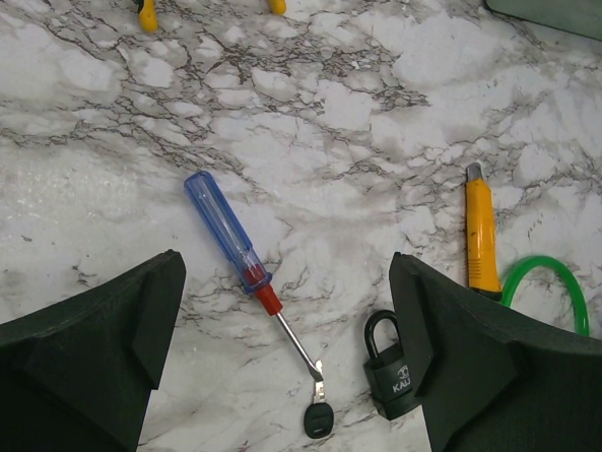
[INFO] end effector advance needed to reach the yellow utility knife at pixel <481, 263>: 13.4 cm
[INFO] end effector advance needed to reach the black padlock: 3.4 cm
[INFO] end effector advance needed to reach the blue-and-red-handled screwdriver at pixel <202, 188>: 11.2 cm
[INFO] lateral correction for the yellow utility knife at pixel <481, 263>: 18.5 cm to the right
